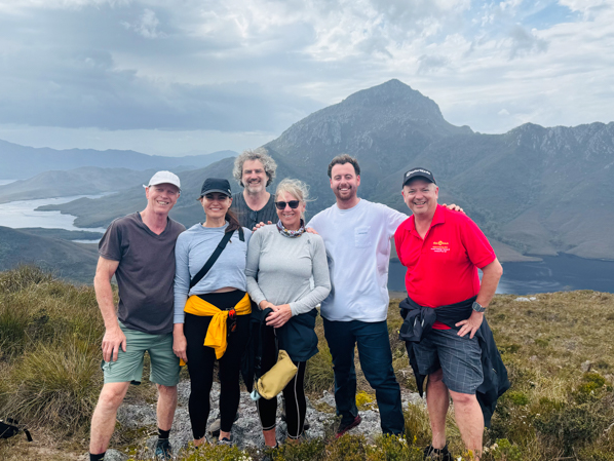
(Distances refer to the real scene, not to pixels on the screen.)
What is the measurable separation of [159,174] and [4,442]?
279 centimetres

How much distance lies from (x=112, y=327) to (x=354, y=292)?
2.04 m

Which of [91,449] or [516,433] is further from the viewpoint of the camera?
[516,433]

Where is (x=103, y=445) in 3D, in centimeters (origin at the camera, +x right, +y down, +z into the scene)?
(-156, 164, 306)

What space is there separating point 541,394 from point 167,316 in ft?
15.2

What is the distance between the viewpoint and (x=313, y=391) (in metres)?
6.04

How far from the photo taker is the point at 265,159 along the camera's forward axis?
15.4ft

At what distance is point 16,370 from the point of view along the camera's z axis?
4.75 meters

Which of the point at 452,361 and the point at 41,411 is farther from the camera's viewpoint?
the point at 41,411

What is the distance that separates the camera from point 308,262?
3.39 metres

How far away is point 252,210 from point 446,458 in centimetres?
303

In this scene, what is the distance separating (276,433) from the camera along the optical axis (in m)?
4.05

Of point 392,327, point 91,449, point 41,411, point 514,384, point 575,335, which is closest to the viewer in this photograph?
point 91,449

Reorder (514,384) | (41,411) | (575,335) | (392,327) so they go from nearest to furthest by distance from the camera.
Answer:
(41,411) → (514,384) → (392,327) → (575,335)

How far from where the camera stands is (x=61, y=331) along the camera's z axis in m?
6.11

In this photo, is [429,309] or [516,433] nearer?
[429,309]

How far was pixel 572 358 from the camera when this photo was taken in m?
12.2

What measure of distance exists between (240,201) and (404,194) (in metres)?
2.10

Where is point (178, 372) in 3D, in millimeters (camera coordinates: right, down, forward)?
(-1140, 1256, 3521)

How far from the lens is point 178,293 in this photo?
10.9 ft

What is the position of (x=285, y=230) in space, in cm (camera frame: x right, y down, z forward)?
(-18, 0, 345)

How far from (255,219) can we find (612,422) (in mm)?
3986

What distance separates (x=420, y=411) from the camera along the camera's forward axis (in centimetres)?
458
